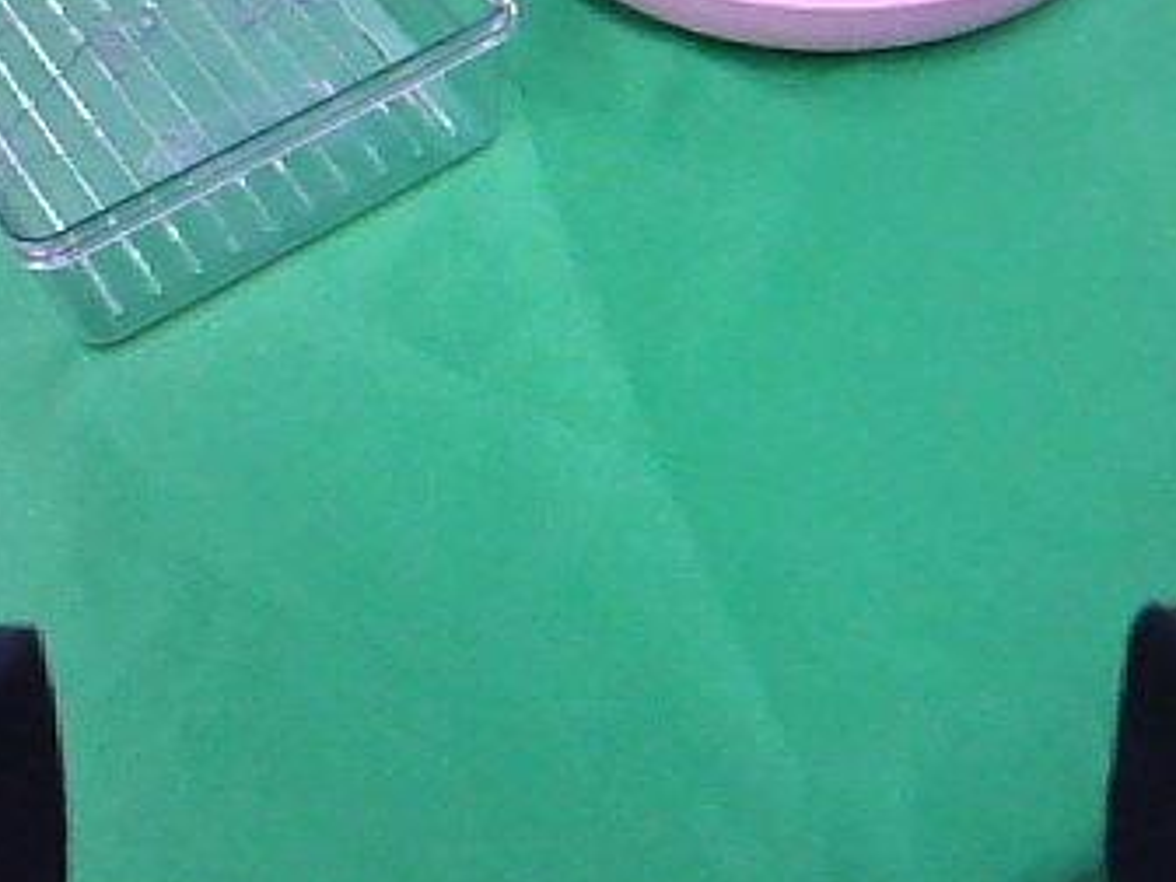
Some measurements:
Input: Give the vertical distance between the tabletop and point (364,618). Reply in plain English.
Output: Relative to the tabletop, the height of point (364,618) is 0.000 metres.
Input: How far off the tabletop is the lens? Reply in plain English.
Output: The camera is 0.352 metres above the tabletop.
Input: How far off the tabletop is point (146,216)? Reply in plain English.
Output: Relative to the tabletop, the height of point (146,216) is 0.044 metres.
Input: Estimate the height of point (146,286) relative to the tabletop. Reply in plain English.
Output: Measured up from the tabletop, point (146,286) is at 0.015 metres.
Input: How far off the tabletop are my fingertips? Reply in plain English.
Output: The tool tip's height over the tabletop is 0.236 metres.
